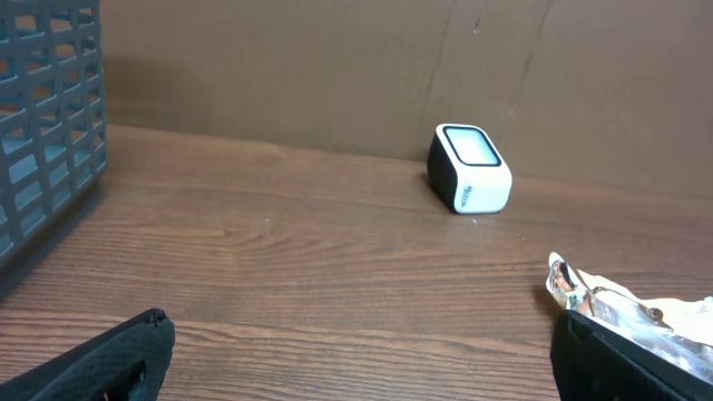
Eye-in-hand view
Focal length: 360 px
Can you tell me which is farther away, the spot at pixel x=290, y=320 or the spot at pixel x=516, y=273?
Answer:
The spot at pixel x=516, y=273.
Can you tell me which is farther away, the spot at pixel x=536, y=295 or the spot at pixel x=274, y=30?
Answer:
The spot at pixel x=274, y=30.
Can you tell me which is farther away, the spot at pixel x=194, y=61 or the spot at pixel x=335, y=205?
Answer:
The spot at pixel x=194, y=61.
